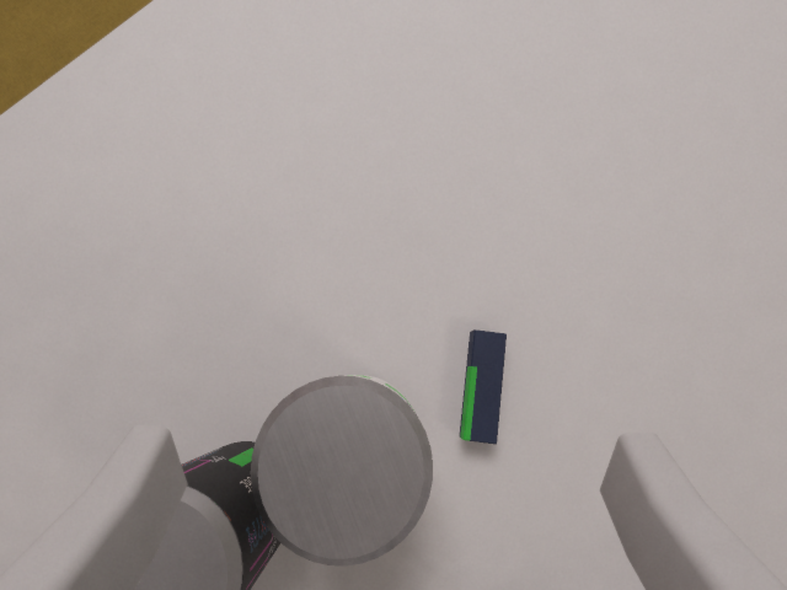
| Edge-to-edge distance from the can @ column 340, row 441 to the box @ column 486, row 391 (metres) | 0.025 |
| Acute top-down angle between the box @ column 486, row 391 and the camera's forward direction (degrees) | 6 |
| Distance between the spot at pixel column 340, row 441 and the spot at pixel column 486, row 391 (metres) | 0.120 |
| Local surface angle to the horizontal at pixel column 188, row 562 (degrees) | 0 |
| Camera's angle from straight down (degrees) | 9 |
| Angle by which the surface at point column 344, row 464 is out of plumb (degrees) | 90 |
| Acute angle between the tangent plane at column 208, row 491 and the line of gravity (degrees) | 1 |
